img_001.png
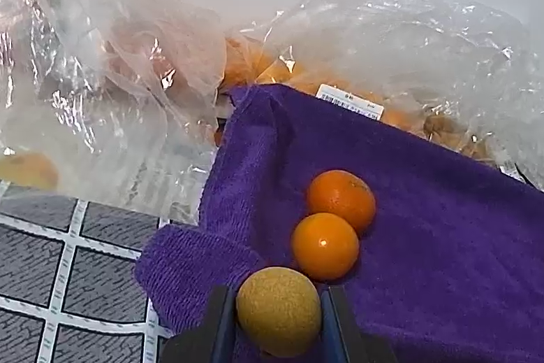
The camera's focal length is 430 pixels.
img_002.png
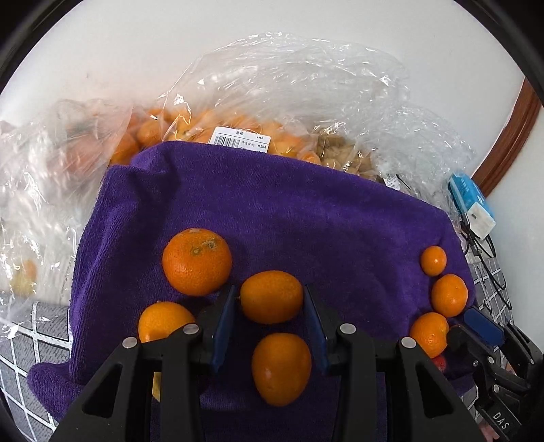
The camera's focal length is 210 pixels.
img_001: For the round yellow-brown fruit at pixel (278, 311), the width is 2.2 cm.
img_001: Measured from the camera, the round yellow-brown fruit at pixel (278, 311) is 10.6 cm away.
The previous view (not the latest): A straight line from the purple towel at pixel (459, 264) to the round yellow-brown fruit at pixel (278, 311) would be 20.3 cm long.
